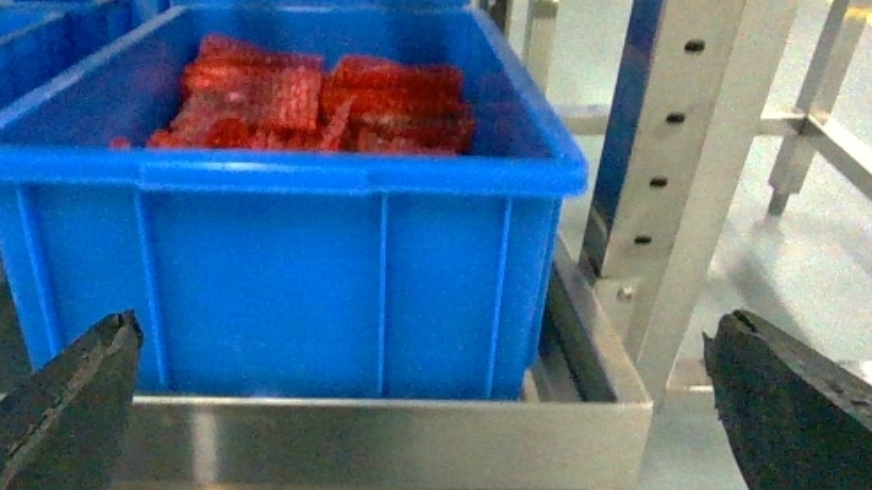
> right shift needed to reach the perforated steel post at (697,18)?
yep
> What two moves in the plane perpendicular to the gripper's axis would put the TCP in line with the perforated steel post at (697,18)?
right 0.190m, then down 0.063m
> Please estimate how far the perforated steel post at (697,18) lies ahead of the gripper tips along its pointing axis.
~0.339m
